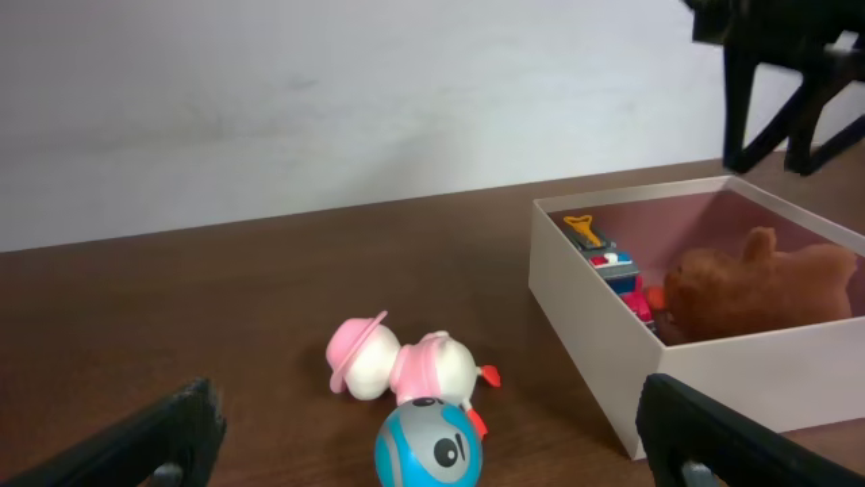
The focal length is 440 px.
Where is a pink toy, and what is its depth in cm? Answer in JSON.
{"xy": [427, 369], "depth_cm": 28.4}
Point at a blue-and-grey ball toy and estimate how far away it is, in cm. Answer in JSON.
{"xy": [427, 441], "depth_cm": 21.9}
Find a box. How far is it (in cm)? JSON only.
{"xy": [785, 374], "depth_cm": 24.4}
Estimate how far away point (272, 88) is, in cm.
54.0
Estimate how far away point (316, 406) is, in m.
0.316
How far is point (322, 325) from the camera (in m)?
0.398
